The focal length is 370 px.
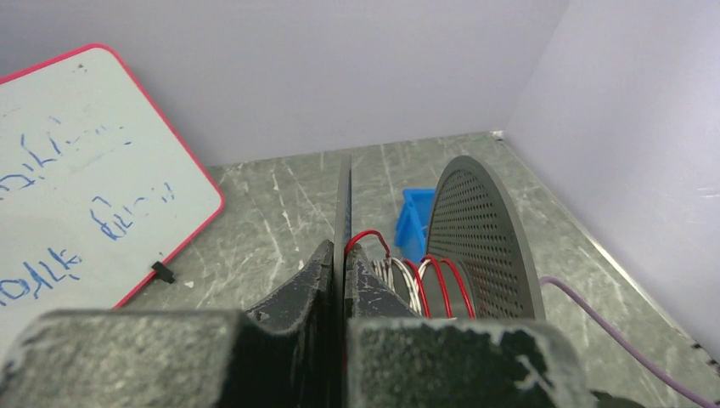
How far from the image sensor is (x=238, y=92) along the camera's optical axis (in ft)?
2.20

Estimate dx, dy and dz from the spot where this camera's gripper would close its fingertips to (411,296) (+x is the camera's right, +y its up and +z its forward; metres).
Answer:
(0.031, -0.025, 0.025)

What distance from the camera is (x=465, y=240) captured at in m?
0.19

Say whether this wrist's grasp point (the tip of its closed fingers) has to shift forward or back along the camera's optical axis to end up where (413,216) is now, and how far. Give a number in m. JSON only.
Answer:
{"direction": "forward", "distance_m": 0.445}

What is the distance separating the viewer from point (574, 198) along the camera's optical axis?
0.86 m

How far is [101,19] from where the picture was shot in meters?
0.52

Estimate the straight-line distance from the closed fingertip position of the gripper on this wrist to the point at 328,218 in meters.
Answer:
0.56

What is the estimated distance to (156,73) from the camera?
596 mm

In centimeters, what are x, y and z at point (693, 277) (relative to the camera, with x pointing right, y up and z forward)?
(61.3, -13.0, 66.5)

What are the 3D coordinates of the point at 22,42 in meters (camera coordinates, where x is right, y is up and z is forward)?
(-0.467, 0.227, 0.504)

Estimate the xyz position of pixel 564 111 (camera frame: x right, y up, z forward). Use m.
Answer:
(0.477, 0.220, 0.845)

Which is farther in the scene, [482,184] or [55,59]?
[55,59]

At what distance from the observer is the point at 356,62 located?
2.341 feet

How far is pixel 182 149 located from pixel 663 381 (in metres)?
0.85

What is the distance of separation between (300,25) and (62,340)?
678 mm

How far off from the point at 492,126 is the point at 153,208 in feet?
2.77

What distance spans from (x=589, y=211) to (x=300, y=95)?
2.260 ft

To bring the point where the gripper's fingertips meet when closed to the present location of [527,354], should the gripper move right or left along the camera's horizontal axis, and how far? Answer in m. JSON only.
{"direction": "right", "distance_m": 0.021}

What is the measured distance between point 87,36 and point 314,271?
0.62m

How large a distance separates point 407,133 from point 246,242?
477mm

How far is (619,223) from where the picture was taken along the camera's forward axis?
0.77m

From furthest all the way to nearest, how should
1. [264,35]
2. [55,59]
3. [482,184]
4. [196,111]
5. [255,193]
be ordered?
[255,193]
[196,111]
[264,35]
[55,59]
[482,184]

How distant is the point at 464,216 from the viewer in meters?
0.19

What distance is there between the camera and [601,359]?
59.0 centimetres

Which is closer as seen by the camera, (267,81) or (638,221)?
(267,81)

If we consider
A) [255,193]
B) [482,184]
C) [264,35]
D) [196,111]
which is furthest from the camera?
[255,193]
